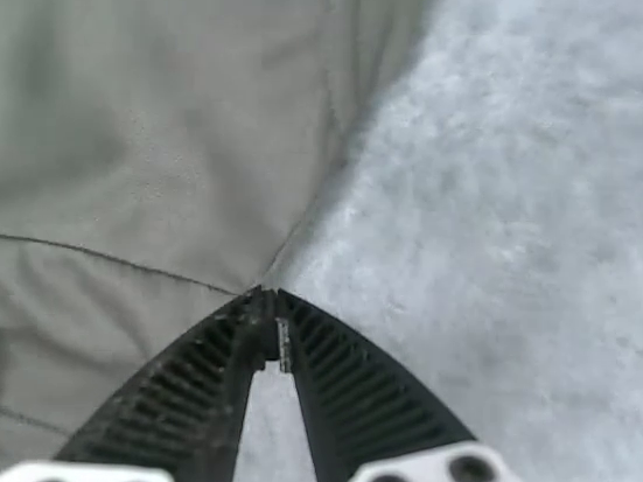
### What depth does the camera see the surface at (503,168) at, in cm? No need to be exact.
Approximately 16 centimetres.

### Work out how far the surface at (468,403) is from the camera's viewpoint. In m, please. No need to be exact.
It's roughly 0.19 metres from the lens.

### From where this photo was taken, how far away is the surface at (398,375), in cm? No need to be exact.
Around 10 centimetres.

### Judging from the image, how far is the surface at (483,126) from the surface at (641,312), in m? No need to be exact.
Around 0.09 metres.

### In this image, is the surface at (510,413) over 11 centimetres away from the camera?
Yes.

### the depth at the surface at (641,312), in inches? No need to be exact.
The surface at (641,312) sits about 7 inches away.

